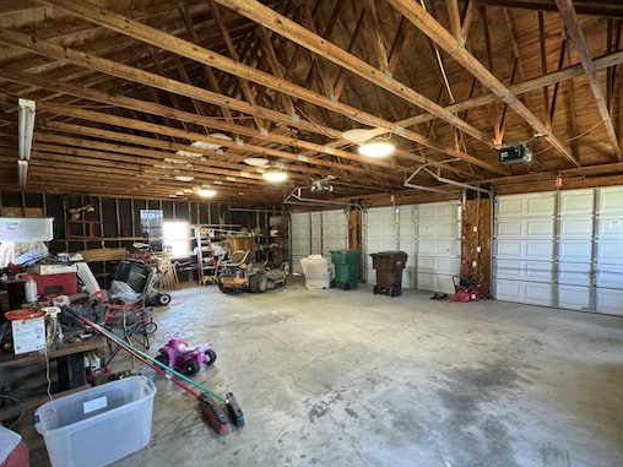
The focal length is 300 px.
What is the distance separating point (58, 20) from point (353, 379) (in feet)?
13.2

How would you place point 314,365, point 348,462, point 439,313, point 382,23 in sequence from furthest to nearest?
point 439,313 → point 382,23 → point 314,365 → point 348,462

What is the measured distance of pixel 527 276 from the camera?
6.56 meters

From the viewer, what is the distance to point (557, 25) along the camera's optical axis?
363 cm

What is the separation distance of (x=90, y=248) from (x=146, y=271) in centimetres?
557

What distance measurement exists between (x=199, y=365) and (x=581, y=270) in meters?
7.27

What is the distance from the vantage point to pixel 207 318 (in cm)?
563

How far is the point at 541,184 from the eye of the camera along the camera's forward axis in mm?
6494

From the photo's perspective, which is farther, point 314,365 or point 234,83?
point 234,83

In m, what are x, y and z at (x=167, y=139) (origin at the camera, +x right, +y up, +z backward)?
(-2.21, 1.42, -4.67)

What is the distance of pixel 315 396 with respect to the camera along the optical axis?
2757 millimetres

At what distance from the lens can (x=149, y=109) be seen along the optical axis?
120 inches

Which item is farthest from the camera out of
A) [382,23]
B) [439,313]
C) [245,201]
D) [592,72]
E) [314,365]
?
[245,201]

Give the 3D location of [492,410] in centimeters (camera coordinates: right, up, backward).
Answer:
(160, -157, -251)

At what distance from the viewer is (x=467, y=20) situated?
232cm

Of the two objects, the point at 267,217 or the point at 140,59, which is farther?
the point at 267,217

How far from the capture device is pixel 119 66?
240 cm

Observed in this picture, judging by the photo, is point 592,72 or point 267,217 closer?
point 592,72

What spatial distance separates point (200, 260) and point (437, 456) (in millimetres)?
9088

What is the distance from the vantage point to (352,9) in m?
4.05

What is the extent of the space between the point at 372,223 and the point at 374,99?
4.88 meters

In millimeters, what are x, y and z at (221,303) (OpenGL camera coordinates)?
(-2138, -1698, -6929)

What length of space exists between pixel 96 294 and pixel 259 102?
3.51 m
